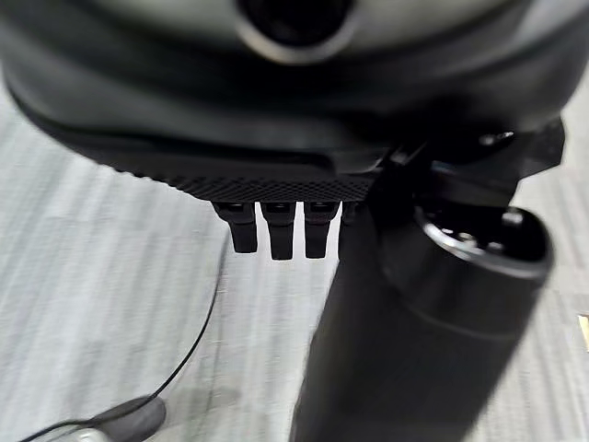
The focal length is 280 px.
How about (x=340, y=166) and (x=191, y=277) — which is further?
(x=191, y=277)

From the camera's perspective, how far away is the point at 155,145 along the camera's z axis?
6.1 centimetres

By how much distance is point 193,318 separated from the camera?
617 millimetres

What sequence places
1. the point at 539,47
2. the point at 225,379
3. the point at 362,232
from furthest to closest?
the point at 225,379, the point at 362,232, the point at 539,47

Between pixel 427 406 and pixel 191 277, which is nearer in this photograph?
pixel 427 406

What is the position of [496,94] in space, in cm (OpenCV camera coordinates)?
(3.3, -2.4, 4.9)

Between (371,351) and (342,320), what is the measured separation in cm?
1.0

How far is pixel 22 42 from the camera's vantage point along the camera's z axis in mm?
43

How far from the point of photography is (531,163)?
0.061 metres

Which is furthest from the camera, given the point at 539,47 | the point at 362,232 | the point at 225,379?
the point at 225,379

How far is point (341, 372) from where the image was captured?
7.9 centimetres

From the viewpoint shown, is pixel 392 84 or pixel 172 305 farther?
pixel 172 305

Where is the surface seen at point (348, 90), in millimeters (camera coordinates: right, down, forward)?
(7, -24, 47)

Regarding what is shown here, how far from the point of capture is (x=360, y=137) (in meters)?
0.055

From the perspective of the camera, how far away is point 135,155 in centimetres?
6.2

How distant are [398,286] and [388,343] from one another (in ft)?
0.050

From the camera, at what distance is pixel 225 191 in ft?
0.287

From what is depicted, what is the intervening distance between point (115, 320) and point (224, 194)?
2.170 feet

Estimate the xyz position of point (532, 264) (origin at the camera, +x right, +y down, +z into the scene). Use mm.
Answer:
(43, 6, 54)

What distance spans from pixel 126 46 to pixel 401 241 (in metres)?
0.060

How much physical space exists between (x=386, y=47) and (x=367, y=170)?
2.5cm

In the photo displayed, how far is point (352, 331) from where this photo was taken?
0.236ft

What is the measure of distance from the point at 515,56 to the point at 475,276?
3.8 cm
